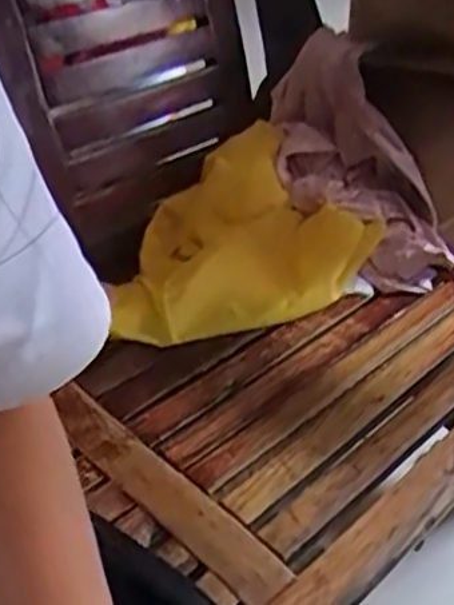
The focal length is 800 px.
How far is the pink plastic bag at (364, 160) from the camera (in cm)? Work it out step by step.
Endpoints: (303, 45), (422, 293)
Real span ~ 34.5 cm
Span in the image = sqrt((422 - 303)**2 + (293 - 45)**2) = 275 px
Depth = focal length * real span / span in the image = 800 * 34.5 / 275 = 100.4 cm
